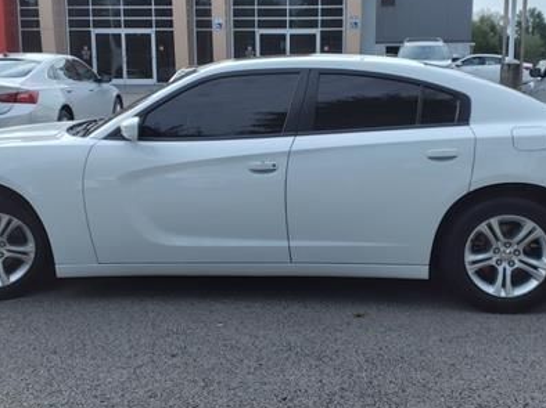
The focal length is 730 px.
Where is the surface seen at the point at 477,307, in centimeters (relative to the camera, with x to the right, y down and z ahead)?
(126, 64, 453)

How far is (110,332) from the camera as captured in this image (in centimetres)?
433

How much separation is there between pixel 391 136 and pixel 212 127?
1.12 metres

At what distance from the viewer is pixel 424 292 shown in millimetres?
4938

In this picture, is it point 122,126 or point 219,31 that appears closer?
point 122,126

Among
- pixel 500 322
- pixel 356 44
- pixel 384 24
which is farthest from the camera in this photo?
pixel 384 24

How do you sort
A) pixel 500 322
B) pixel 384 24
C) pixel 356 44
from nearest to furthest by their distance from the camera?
pixel 500 322 < pixel 356 44 < pixel 384 24

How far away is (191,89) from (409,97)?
4.53 feet

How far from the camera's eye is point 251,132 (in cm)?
460

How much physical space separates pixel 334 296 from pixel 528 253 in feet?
4.13

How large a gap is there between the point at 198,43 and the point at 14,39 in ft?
26.0

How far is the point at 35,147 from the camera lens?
473 cm

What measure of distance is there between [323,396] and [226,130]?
1854 millimetres

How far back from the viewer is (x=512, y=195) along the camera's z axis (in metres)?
4.43

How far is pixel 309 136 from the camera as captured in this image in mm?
4524

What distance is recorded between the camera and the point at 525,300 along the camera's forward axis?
4.47m

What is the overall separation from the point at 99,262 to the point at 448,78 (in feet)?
8.22

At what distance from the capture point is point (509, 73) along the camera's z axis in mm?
17411

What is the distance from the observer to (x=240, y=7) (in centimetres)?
3180

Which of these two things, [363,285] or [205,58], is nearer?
[363,285]

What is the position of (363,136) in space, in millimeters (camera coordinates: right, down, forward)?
(558, -418, 4487)

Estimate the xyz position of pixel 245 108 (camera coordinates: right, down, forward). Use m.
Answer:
(-0.17, -0.61, 4.64)

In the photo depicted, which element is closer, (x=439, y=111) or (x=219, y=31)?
(x=439, y=111)
